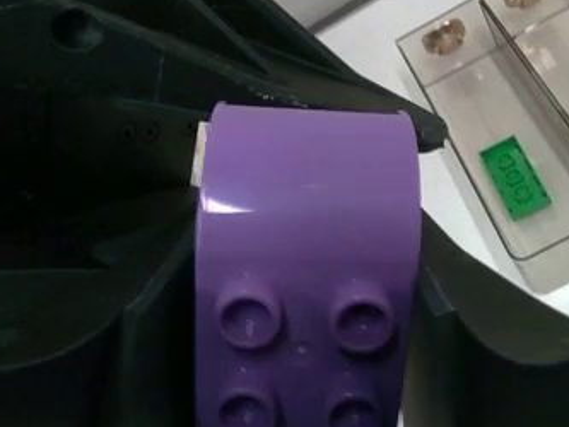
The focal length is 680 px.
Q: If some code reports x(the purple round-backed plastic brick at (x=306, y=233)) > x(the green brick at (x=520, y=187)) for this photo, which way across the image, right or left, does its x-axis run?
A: left
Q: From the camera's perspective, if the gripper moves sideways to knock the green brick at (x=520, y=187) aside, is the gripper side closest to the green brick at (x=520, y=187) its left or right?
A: right
